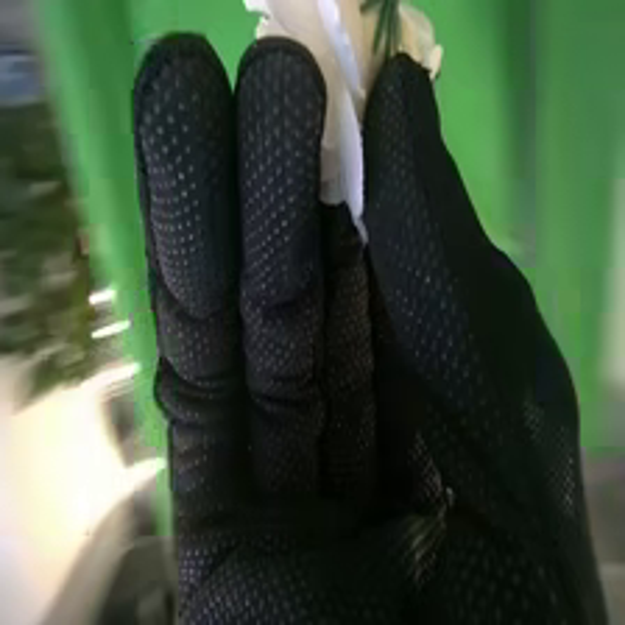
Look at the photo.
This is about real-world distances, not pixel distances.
Query: Quick check: how far is the spot at pixel <121, 99> from the spot at pixel <37, 330>? Use a full sentence.
Result: The spot at pixel <121, 99> and the spot at pixel <37, 330> are 196.5 cm apart.
Query: Tell me if the spot at pixel <509, 110> is beyond 300 cm from the camera.
Result: No.
Query: Based on this photo, what's the distance between the spot at pixel <537, 59> and the spot at pixel <20, 54>? Use a full sentence.
Result: The spot at pixel <537, 59> and the spot at pixel <20, 54> sit about 287.5 cm from each other.
Query: Which one's nearer, the spot at pixel <481, 140> or the spot at pixel <20, 54>? Use a full sentence.
Result: The spot at pixel <481, 140> and the spot at pixel <20, 54> differ in depth, and the closer of them is the spot at pixel <481, 140>.
Query: Is the spot at pixel <537, 59> at less than 200 cm from the camera?
Result: Yes.
Query: Is it the spot at pixel <121, 99> or the spot at pixel <37, 330> that's farther from the camera? Use a full sentence.
Result: Comparing how far the spot at pixel <121, 99> and the spot at pixel <37, 330> are from the camera, the farther is the spot at pixel <37, 330>.
Query: How far is the spot at pixel <523, 107> away from the spot at pixel <481, 140>? Use a full sentence.
Result: The spot at pixel <481, 140> lies at a distance from the spot at pixel <523, 107> of about 14.4 cm.
Query: Is the spot at pixel <523, 107> more distant from the camera than 61 cm?
Result: Yes.
